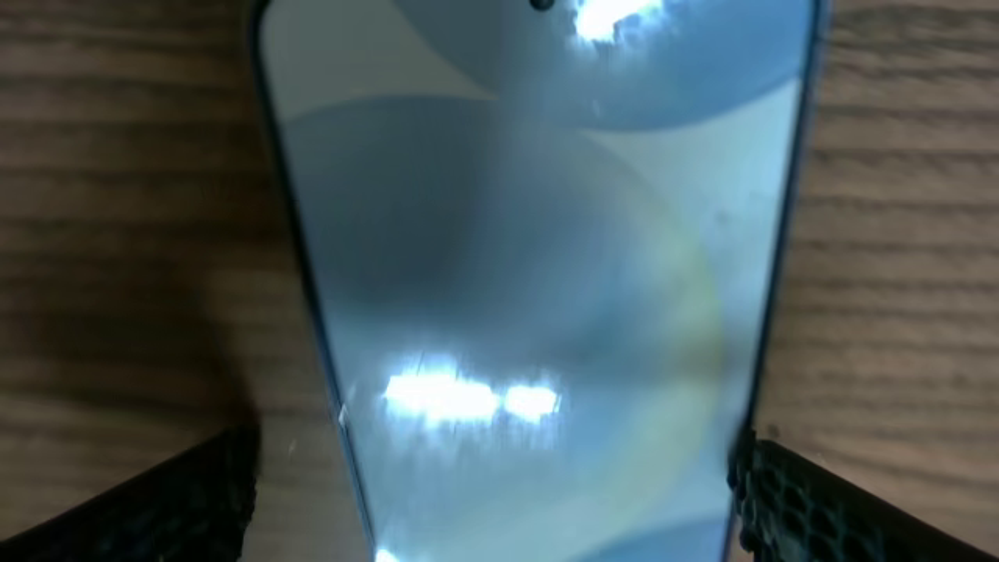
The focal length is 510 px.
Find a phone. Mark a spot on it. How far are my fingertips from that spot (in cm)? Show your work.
Where the fingertips would meet: pixel (495, 461), depth ≈ 9.5 cm
Phone: pixel (539, 147), depth ≈ 7.8 cm
Forward = object depth − fingertip depth = 7.8 − 9.5 = -1.7 cm
Right of the fingertips ≈ 0.7 cm
Down from the fingertips ≈ -5.4 cm
Distance = √(forward² + right² + down²) = √((-1.7)² + 0.7² + (-5.4)²) = 5.7 cm
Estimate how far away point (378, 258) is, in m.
0.083
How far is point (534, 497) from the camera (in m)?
0.104
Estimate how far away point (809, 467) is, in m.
0.079
